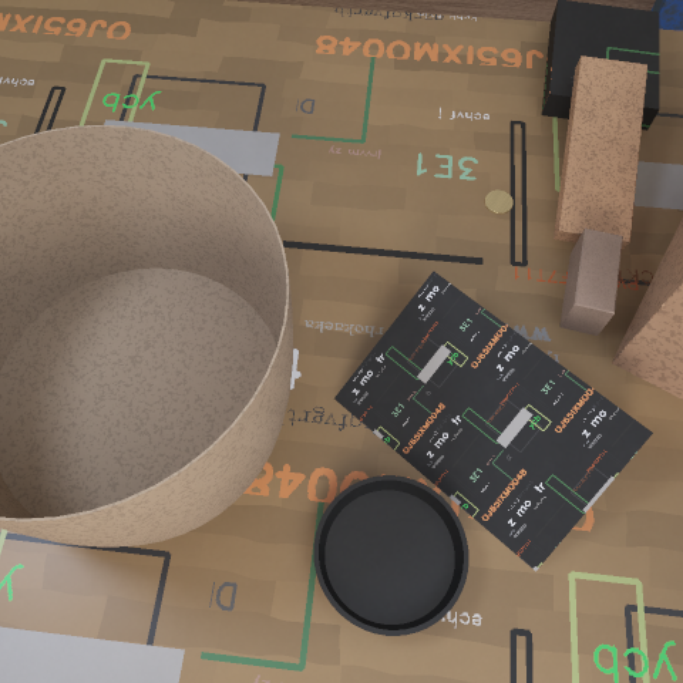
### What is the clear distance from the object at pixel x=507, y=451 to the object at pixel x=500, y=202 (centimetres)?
8

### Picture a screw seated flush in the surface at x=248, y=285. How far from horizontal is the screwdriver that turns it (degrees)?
8

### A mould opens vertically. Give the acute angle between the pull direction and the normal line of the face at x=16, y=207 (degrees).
87

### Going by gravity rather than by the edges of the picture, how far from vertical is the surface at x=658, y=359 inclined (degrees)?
0

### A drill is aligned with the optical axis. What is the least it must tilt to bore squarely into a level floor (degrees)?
25

